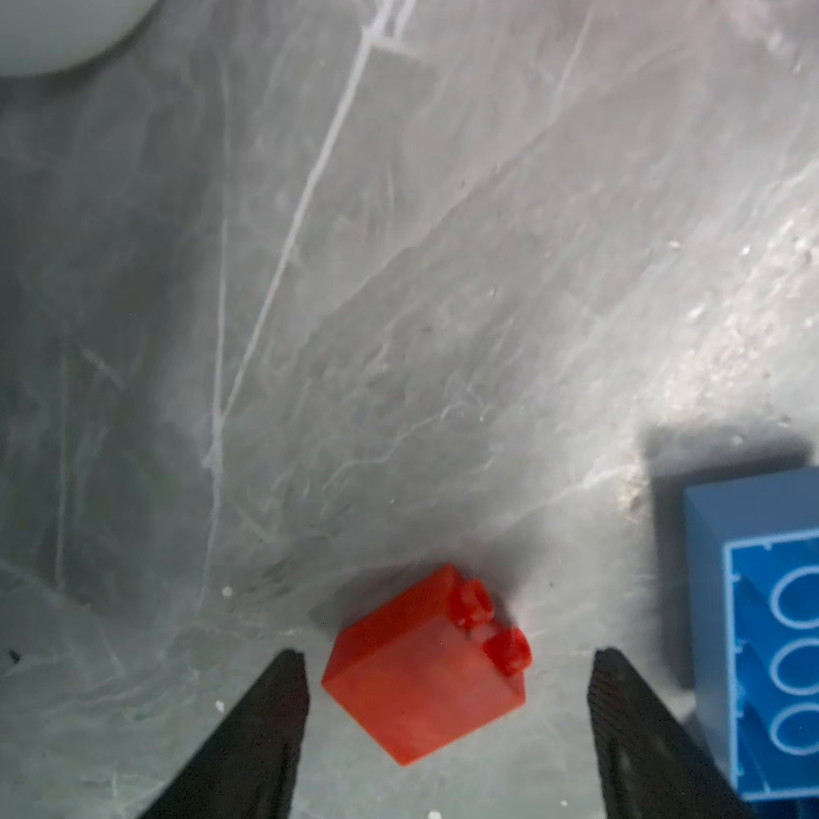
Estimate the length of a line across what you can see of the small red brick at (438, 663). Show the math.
Physical size ≈ 4.2 cm
Opposite edges: (353, 718), (504, 621)
Size in pixels = √((504 - 353)² + (718 - 621)²) = 179 px
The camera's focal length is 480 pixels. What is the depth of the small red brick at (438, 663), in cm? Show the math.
Depth = focal length · physical size / size in pixels = 480 · 4.2 / 179 = 11.3 cm
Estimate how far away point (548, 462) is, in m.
0.109
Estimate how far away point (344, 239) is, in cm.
9.7
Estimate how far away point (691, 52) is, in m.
0.082
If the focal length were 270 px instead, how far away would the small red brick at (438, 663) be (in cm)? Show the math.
Depth = focal length · physical size / size in pixels = 270 · 4.2 / 179 = 6.3 cm
